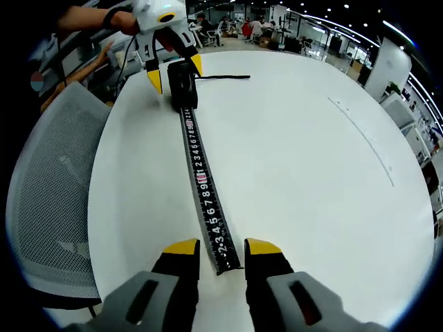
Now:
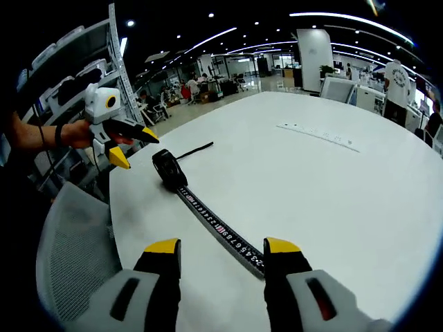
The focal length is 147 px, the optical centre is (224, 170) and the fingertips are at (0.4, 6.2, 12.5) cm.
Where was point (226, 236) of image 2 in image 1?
[203, 192]
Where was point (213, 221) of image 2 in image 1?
[199, 164]
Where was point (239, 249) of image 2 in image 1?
[209, 217]
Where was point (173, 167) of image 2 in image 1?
[186, 81]
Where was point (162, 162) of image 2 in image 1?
[176, 73]
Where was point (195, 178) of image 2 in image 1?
[209, 104]
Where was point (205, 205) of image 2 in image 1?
[200, 139]
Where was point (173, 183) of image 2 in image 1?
[180, 100]
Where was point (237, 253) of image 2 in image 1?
[203, 221]
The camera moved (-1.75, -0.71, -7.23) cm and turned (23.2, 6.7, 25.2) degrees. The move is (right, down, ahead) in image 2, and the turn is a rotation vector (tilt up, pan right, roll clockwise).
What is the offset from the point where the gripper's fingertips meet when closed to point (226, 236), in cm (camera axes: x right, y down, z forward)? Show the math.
In image 1: (203, 192)
Lens distortion: too large to triangulate
Depth ≈ 20.4 cm
Right of the camera ≈ 0.3 cm
Down from the camera ≈ 9.9 cm
Offset = (right, down, depth) - fingertips = (0.3, 9.9, 20.4) - (0.4, 6.2, 12.5) = (-0.1, 3.7, 7.9) cm
Between the fingers? no
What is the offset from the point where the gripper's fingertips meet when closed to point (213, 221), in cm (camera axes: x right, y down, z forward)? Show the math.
In image 1: (199, 164)
Lens distortion: small
Without the rotation = (199, 164) rotated by (-23.2, -6.7, -25.2) degrees = (192, 242)
Disparity in x = 192 - 213 = -21 px
Pixels from centre = 192 - 224 = -32 px
Depth = (focal length × move right - pixels from centre × move ahead) / disparity = (147 × (-1.75) - (-32) × (-7.23)) / (-21) = (-257.25 - 231.36) / (-21) = -488.61 / (-21) = 23.3 cm
Right of the camera ≈ -1.8 cm
Down from the camera ≈ 8.5 cm
Offset = (right, down, depth) - fingertips = (-1.8, 8.5, 23.3) - (0.4, 6.2, 12.5) = (-2.2, 2.3, 10.8) cm
Between the fingers? no
